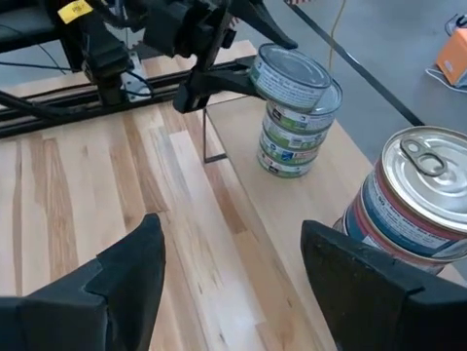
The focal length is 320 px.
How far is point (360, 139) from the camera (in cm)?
188.7
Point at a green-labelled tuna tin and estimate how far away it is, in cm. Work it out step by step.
Position in the image: (292, 157)
Edge pixels: (260, 143), (312, 159)
Size in the image = sqrt((312 - 260)^2 + (159 - 143)^2) = 54 px
True size: about 7.3 cm
Depth = focal length * true size / size in the image = 320 * 7.3 / 54 = 43.3 cm
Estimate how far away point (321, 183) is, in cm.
45.1
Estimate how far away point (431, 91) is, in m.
2.17
